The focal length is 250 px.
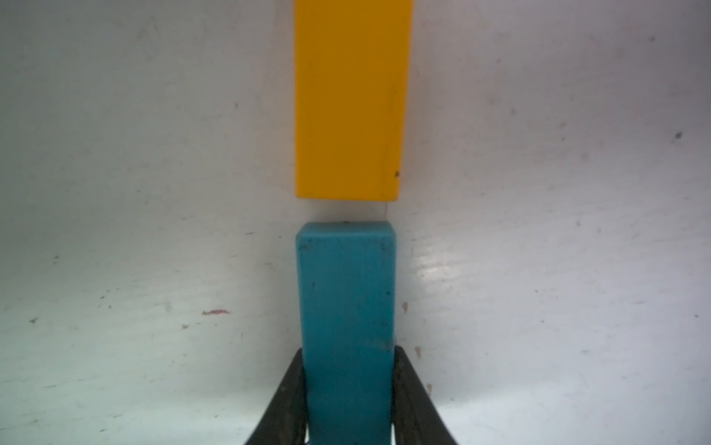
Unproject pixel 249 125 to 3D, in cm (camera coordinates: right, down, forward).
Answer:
(-3.2, -2.7, 7.7)

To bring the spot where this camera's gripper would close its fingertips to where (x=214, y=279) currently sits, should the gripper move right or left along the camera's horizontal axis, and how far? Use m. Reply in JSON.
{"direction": "left", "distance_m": 0.049}

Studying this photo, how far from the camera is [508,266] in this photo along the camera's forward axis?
3.37 inches

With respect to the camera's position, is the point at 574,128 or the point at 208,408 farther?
the point at 208,408

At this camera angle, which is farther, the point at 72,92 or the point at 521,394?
the point at 521,394

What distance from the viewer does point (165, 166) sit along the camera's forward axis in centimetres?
8.0

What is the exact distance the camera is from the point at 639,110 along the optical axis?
0.244 feet

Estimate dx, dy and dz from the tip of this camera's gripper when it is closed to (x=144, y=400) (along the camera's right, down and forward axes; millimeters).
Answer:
(-83, 17, 4)

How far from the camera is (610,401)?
96mm

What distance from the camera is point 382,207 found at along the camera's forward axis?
83 millimetres

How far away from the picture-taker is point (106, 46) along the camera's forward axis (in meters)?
0.07

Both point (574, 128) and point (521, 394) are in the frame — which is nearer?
point (574, 128)

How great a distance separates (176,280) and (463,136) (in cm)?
10.7

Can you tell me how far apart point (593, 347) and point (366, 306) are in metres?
0.09

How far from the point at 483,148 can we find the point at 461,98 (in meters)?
0.02

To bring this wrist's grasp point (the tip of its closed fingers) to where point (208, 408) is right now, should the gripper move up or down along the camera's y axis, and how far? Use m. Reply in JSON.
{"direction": "down", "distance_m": 0.021}

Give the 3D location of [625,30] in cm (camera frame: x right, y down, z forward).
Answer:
(7.7, -5.0, 7.0)

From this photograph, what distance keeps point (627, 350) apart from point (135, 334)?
181mm

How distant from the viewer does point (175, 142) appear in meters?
0.08

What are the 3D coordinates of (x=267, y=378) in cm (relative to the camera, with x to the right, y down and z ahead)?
(-3.3, 5.9, 9.8)

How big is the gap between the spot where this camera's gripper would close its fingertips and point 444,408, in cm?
4.3

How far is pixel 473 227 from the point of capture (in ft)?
0.27

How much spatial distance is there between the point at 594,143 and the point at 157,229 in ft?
0.47

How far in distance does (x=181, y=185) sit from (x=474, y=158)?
9.4 cm

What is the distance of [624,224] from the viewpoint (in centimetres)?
8.1
